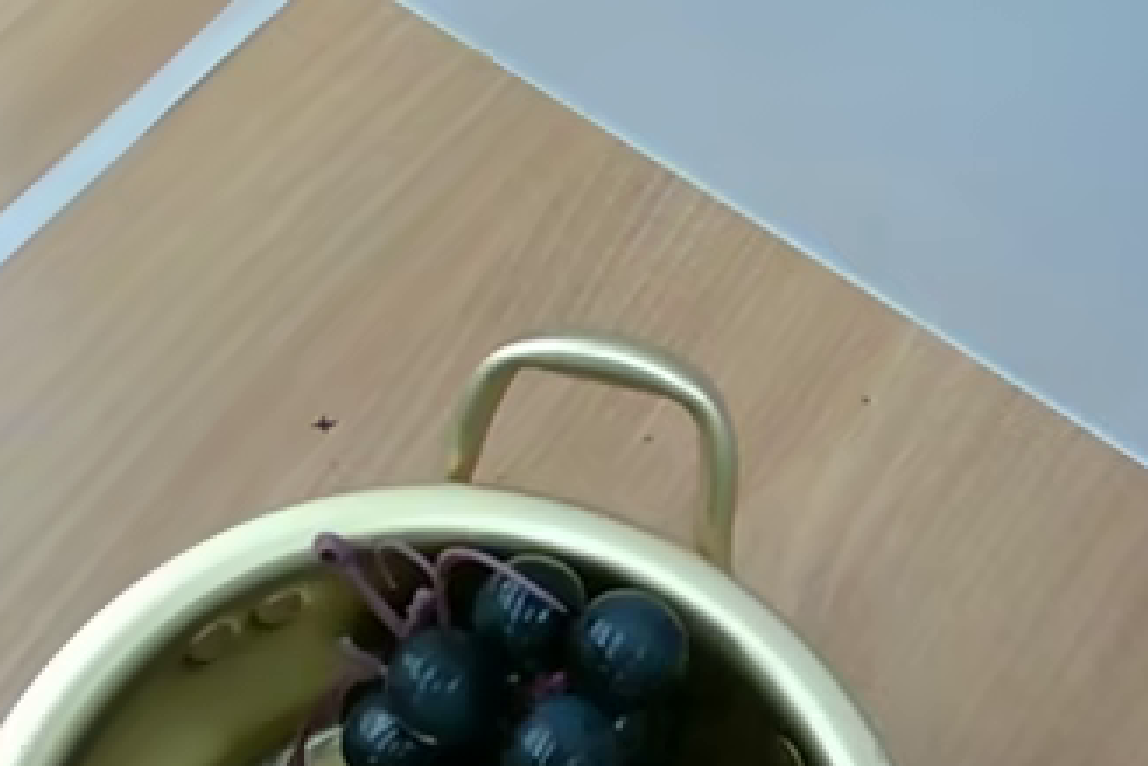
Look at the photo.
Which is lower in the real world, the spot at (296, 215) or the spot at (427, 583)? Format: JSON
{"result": "spot at (296, 215)"}

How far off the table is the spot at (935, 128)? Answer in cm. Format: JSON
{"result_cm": 6.3}

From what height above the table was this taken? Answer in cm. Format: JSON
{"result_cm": 29.7}

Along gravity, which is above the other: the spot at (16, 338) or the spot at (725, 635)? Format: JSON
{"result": "spot at (725, 635)"}

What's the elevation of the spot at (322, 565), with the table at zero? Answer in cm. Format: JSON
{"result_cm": 6.7}

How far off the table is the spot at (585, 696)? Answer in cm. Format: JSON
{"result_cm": 7.1}

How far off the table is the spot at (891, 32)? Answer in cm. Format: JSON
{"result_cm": 8.1}

